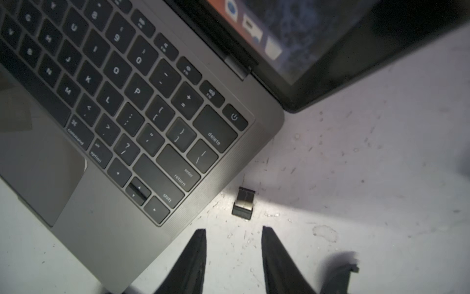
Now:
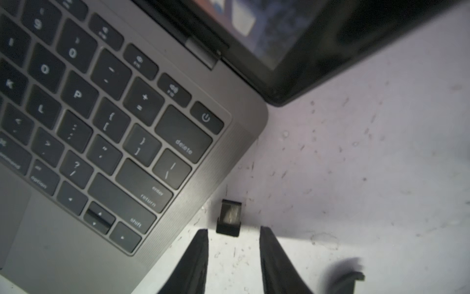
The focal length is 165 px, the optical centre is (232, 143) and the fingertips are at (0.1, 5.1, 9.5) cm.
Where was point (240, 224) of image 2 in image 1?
[252, 210]
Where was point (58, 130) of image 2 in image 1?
[118, 117]
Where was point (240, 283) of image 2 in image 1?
[247, 263]
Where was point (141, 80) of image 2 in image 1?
[187, 84]
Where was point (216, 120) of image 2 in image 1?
[242, 119]
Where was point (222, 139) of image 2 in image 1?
[245, 135]
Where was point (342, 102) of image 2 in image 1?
[346, 114]
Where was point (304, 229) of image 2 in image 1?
[307, 220]
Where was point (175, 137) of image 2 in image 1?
[208, 130]
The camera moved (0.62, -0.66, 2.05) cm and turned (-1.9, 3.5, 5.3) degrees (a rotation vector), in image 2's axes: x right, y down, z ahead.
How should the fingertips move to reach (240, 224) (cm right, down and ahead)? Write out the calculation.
In image 1: (252, 210)
Lens distortion: small
Corrected for the turn = (252, 210) rotated by (1.9, -3.5, -5.3) degrees = (247, 202)
Shift in y = 202 - 224 = -22 px
Pixels from centre = 202 - 143 = 59 px
Depth = (focal length · move down - pixels from centre · move ahead) / shift = (165 · (-0.66) - 59 · 2.05) / (-22) = (-108.9 - 120.95) / (-22) = -229.85 / (-22) = 10.4 cm
Right of the camera ≈ 0.5 cm
Down from the camera ≈ 4.8 cm
From the fingertips = (right, down, depth) - fingertips = (0.5, 4.8, 10.4) - (0.1, 5.1, 9.5) = (0.4, -0.3, 0.9) cm
Is that point where the fingertips would close? maybe
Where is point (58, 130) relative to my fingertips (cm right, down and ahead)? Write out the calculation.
In image 1: (118, 117)
Lens distortion: small
Corrected for the turn = (118, 117) rotated by (1.9, -3.5, -5.3) degrees = (100, 122)
Shift in x = 100 - 58 = 42 px
Pixels from centre = 100 - 232 = -132 px
Depth = (focal length · move right - pixels from centre · move ahead) / shift = (165 · 0.62 - (-132) · 2.05) / 42 = (102.3 - (-270.6)) / 42 = 372.9 / 42 = 8.9 cm
Right of the camera = (x - centre x) · depth / focal length = (58 - 232) · 8.9 / 165 = -9.4 cm
Down from the camera = (y - centre y) · depth / focal length = (130 - 143) · 8.9 / 165 = -0.7 cm
From the fingertips = (right, down, depth) - fingertips = (-9.4, -0.7, 8.9) - (0.1, 5.1, 9.5) = (-9.5, -5.8, -0.6) cm
Is that point where the fingertips would close? no
